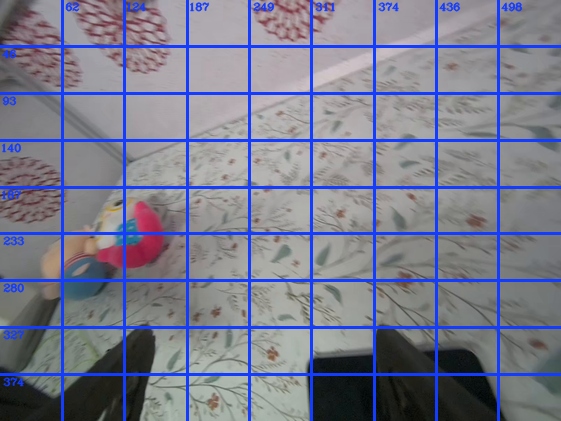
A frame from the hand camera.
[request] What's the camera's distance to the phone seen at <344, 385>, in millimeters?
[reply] 229
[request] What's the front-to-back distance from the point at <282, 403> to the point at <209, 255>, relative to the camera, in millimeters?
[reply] 155
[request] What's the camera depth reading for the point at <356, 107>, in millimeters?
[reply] 420
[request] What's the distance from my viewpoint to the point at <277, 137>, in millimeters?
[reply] 483
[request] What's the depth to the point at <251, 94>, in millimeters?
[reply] 586
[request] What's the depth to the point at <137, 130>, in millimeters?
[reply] 730
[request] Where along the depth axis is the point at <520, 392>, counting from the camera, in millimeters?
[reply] 187
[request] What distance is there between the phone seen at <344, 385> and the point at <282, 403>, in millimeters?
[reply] 68
